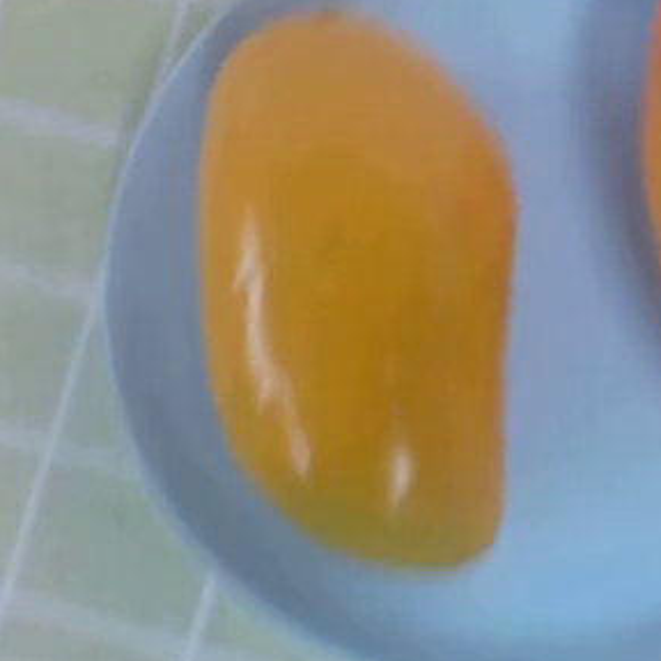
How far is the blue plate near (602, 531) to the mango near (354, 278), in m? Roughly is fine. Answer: 0.09 metres.
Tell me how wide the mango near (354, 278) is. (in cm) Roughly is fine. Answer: 6 centimetres.
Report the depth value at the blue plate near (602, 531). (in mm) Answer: 317 millimetres.
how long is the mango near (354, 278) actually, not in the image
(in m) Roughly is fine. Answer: 0.11 metres.
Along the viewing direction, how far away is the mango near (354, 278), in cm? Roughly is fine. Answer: 27 centimetres.
